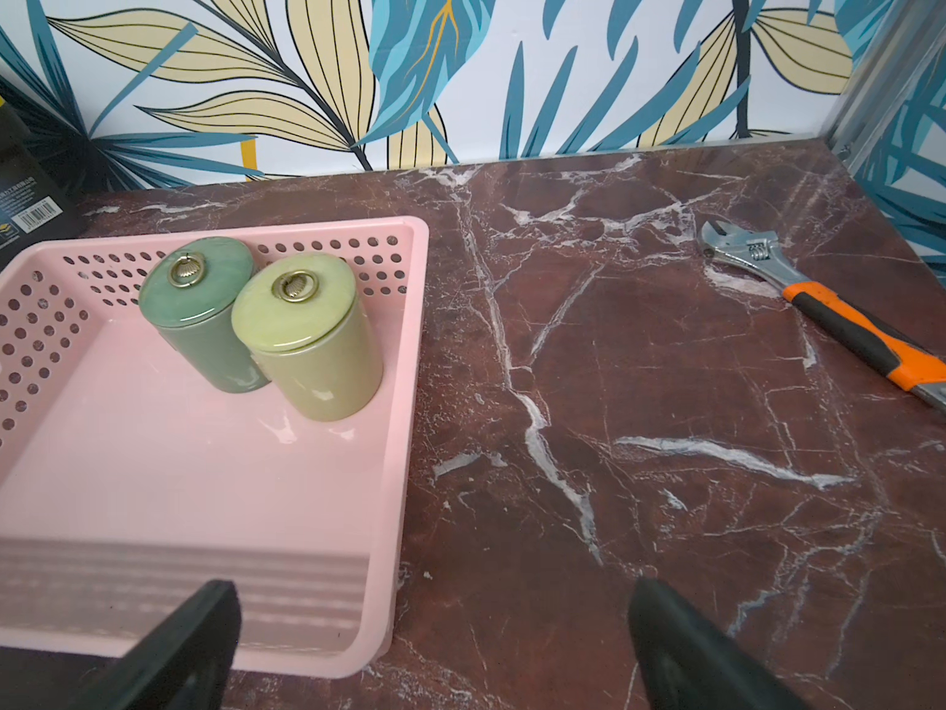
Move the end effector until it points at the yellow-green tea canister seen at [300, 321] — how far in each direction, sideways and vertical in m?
Left 0.078 m / up 0.001 m
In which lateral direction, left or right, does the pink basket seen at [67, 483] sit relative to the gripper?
Left
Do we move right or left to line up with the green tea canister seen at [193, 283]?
Left
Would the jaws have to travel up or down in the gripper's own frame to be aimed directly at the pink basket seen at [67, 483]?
Down
